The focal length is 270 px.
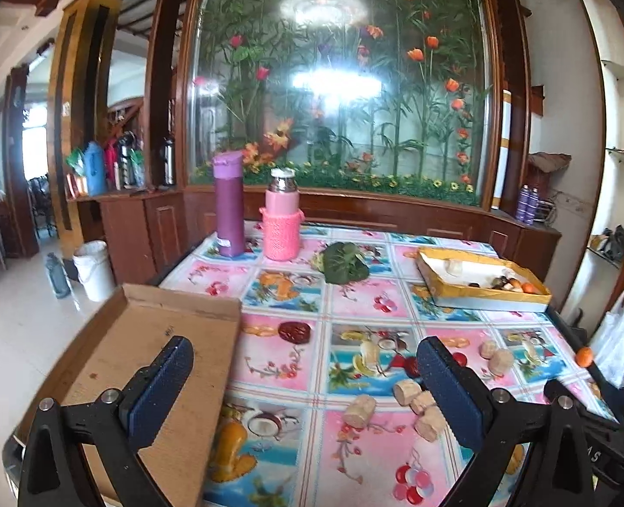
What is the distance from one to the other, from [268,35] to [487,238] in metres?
1.708

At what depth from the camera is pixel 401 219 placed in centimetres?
138.0

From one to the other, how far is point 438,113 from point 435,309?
129.0 cm

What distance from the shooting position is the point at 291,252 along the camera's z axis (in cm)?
55.9

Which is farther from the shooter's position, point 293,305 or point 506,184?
point 506,184

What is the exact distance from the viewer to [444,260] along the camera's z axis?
0.570m

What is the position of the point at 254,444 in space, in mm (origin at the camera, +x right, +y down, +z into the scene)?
(-54, 181, 201)

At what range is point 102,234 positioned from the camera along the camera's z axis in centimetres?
167.1

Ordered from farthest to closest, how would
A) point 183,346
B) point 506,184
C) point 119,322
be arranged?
1. point 506,184
2. point 119,322
3. point 183,346

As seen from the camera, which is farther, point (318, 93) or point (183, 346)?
point (318, 93)

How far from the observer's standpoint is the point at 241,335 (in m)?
0.346

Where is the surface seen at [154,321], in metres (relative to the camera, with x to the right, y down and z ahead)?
(-0.234, 0.101, 0.338)

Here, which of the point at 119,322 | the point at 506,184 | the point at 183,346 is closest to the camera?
the point at 183,346

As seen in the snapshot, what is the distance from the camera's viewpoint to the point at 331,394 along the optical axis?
26.7 centimetres

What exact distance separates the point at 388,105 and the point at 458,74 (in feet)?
1.628

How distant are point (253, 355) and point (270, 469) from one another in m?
0.156

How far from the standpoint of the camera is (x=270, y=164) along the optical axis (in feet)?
4.594

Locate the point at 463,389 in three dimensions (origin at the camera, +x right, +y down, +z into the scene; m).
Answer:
(0.049, 0.044, 0.068)

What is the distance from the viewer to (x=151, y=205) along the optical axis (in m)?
1.316

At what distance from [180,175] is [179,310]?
4.234 ft

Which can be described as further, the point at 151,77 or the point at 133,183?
the point at 133,183

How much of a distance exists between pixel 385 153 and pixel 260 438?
1.434 metres

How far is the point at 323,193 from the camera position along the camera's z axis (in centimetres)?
135.3
